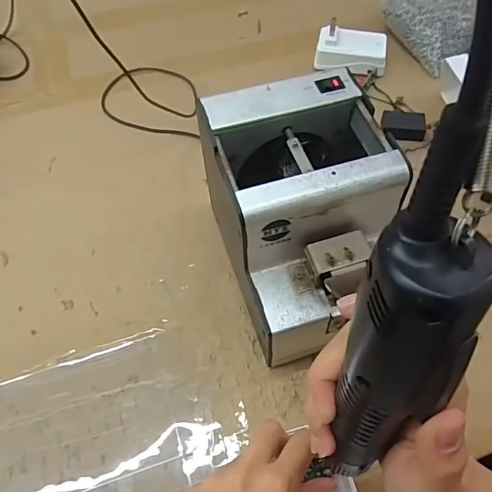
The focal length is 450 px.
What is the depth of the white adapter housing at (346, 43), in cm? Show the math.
Edges: (316, 43), (386, 51)
Real size ≈ 8.8 cm
Size in the image = √((386 − 316)² + (51 − 43)²) = 70 px
Distance = focal length × real size ÷ size in the image = 450 × 8.8 ÷ 70 = 56.6 cm
